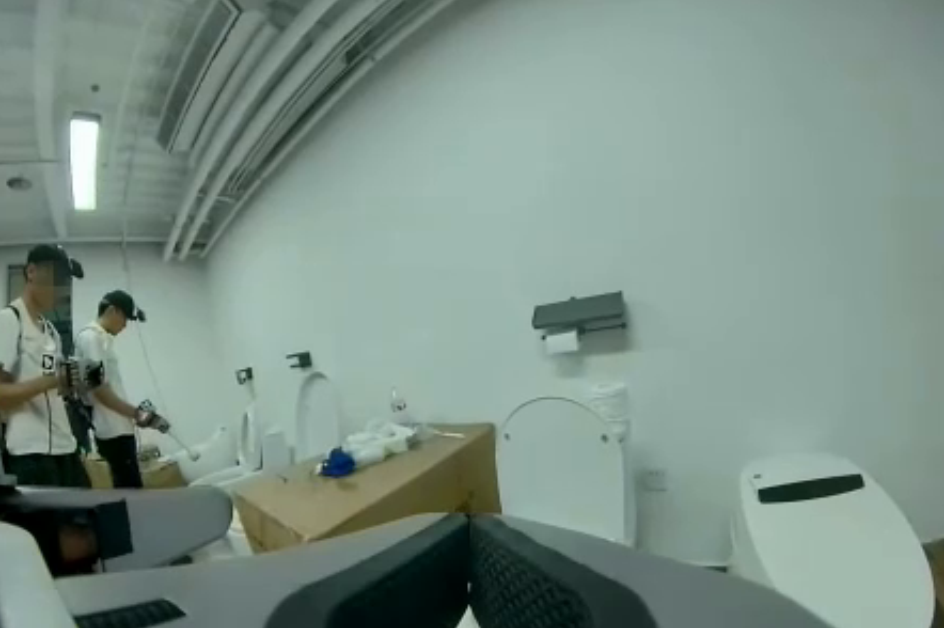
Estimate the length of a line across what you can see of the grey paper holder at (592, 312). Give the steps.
Physical size: about 28.9 cm
Edge pixels: (532, 321), (625, 309)
Size in the image = sqrt((625 - 532)^2 + (321 - 309)^2) = 94 px
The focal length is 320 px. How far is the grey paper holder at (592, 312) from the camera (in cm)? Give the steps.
Distance = focal length * physical size / size in the image = 320 * 28.9 / 94 = 98.4 cm
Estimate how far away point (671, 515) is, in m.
0.938
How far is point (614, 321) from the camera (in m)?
0.962
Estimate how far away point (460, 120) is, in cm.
114.7
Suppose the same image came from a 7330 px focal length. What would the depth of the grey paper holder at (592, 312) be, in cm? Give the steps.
Distance = focal length * physical size / size in the image = 7330 * 28.9 / 94 = 2253.6 cm
